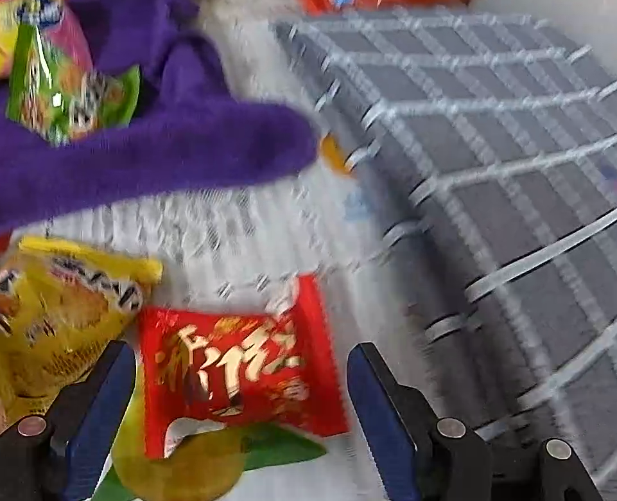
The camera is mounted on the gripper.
Depth of the grey checked cushion @ (521, 193) from the viewer?
approx. 6.2 inches

Depth of the red snack packet @ (241, 376) from the viewer?
approx. 4.6 inches

Depth of the spot at pixel (402, 227) from the viewer?
approx. 6.3 inches

Depth of the spot at pixel (442, 475) from the viewer?
approx. 2.7 inches

Depth of the spot at pixel (481, 369) from the viewer?
approx. 5.2 inches

